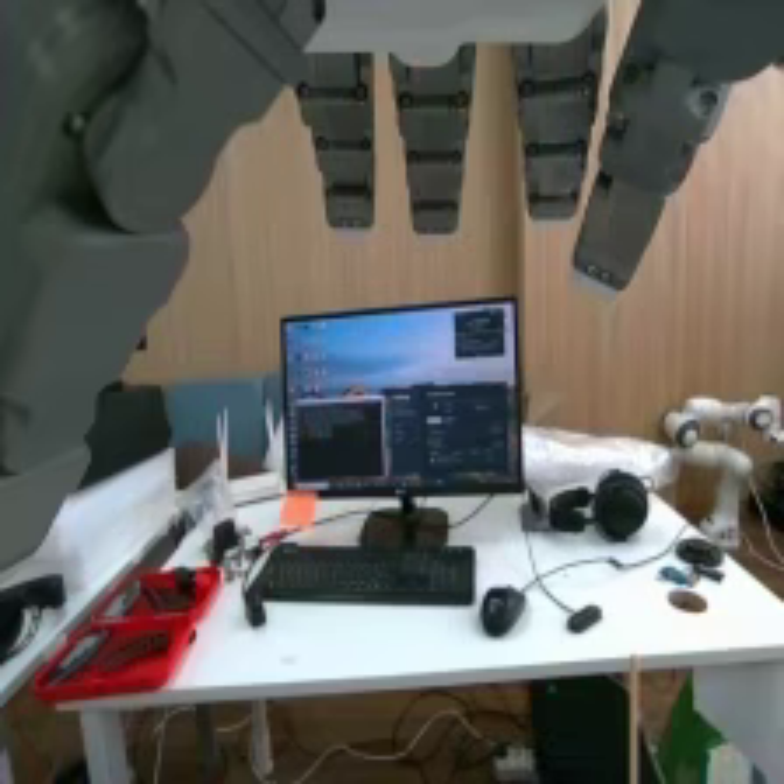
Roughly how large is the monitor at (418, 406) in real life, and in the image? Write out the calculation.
Physical span ≈ 53.5 cm
Endpoints: (284, 415), (518, 400)
Span in the image = √((518 − 284)² + (415 − 400)²) = 234 px
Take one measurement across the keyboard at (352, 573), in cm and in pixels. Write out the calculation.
Physical span ≈ 42.8 cm
Endpoints: (264, 572), (474, 576)
Span in the image = √((474 − 264)² + (576 − 572)²) = 210 px
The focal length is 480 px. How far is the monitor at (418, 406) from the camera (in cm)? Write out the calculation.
Depth = focal length × physical span ÷ span in the image = 480 × 53.5 ÷ 234 = 109.7 cm
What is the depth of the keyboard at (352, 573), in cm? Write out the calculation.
Depth = focal length × physical span ÷ span in the image = 480 × 42.8 ÷ 210 = 97.8 cm
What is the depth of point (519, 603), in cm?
81.1
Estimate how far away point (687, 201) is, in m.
2.554
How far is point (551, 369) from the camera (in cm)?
256.7
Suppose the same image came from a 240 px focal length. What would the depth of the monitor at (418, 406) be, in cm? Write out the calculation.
Depth = focal length × physical span ÷ span in the image = 240 × 53.5 ÷ 234 = 54.9 cm
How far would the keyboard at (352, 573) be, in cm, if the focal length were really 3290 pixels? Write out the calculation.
Depth = focal length × physical span ÷ span in the image = 3290 × 42.8 ÷ 210 = 670.5 cm
